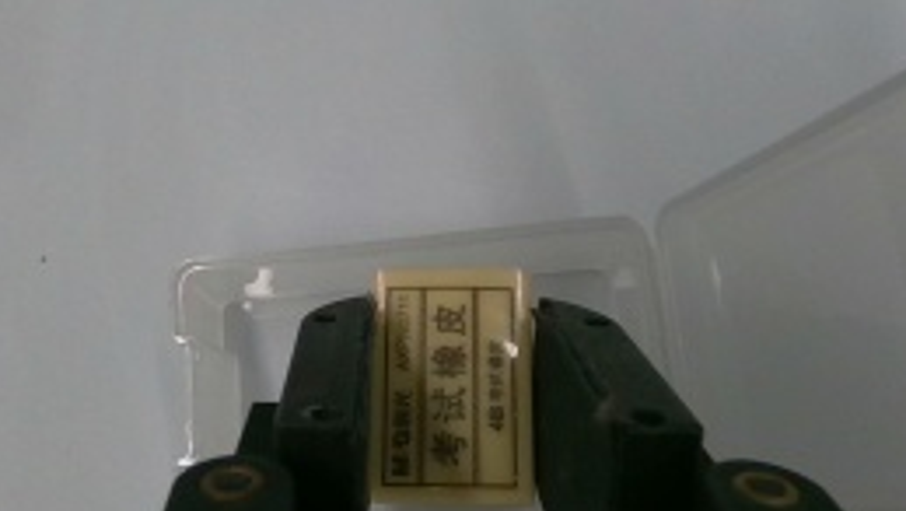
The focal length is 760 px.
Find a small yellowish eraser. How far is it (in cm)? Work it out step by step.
Position in the image: (453, 344)
Opposite edges: (453, 271), (453, 502)
Apparent size = 502 - 271 = 231 px
Physical size ~ 2.8 cm
Depth = focal length * physical size / apparent size = 760 * 2.8 / 231 = 9.2 cm
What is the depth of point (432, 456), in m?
0.09
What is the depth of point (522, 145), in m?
0.14
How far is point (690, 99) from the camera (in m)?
0.14
